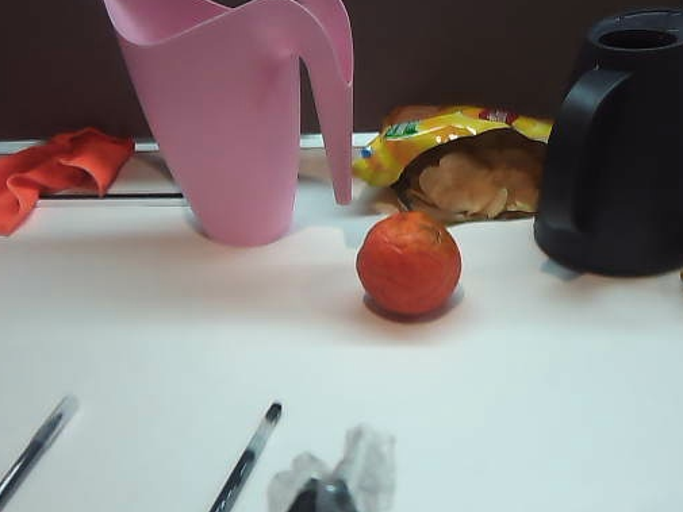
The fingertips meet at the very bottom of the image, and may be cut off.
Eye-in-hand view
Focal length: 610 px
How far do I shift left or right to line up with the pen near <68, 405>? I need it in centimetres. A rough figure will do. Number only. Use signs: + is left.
+19
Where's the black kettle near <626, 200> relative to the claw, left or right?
right
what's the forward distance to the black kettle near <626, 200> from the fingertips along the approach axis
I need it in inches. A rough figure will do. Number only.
13
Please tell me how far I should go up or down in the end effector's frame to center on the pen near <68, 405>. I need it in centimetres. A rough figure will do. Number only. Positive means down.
+21
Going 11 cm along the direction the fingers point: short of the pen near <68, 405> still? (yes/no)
yes
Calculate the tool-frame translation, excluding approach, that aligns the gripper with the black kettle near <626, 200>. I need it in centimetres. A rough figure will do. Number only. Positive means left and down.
[-17, +12]
